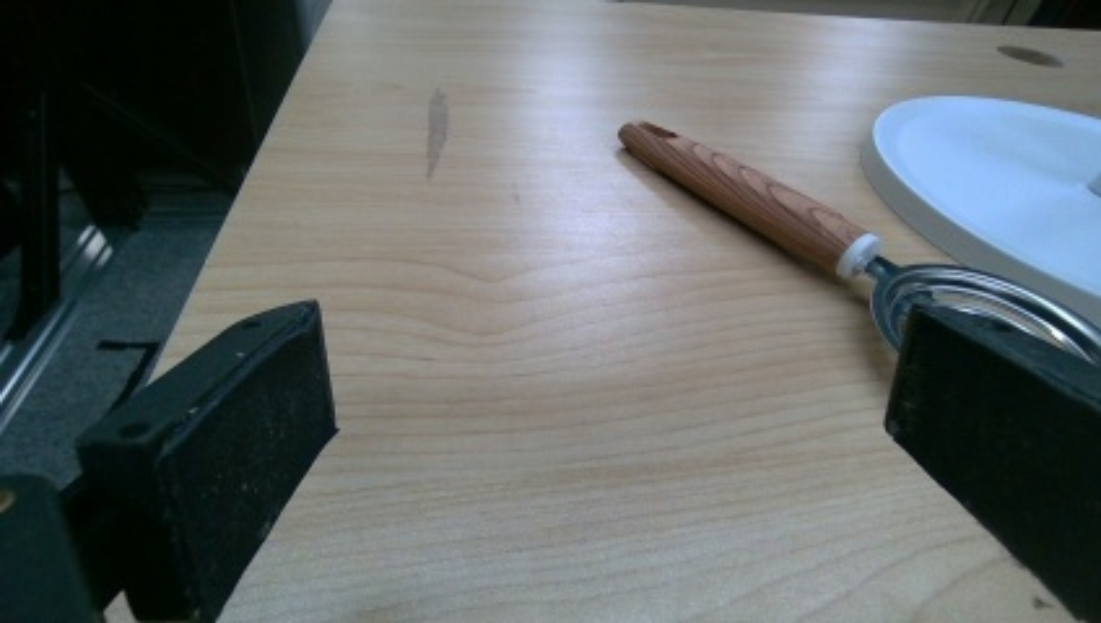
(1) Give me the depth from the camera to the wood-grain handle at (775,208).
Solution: around 20.8 centimeters
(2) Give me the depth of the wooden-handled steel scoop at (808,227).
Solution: around 19.9 centimeters
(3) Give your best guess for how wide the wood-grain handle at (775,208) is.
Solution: around 1.9 centimeters
